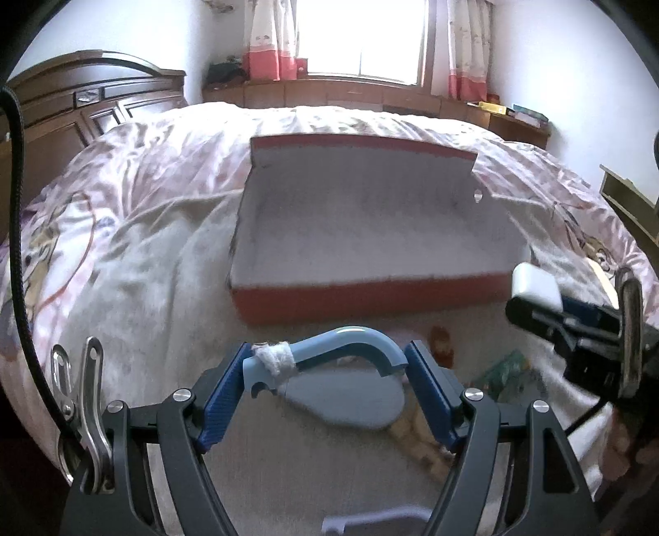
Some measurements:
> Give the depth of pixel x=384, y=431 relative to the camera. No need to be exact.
approximately 14 centimeters
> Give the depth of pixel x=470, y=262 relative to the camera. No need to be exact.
approximately 25 centimeters
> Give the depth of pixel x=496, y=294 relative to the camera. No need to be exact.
approximately 20 centimeters
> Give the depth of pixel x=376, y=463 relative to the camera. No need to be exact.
approximately 13 centimeters
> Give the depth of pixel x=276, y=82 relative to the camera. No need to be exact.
approximately 172 centimeters
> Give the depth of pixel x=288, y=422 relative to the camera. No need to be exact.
approximately 15 centimeters
